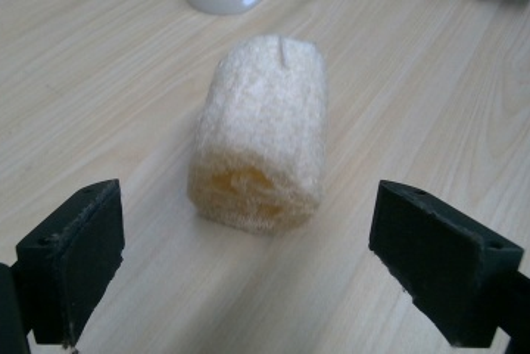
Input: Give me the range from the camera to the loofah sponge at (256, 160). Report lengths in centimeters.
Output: About 12.3 cm.
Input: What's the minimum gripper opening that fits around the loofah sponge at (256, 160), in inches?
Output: I'd estimate 2.2 in.
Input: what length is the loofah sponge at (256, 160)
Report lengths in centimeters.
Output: Looks like 10.0 cm.
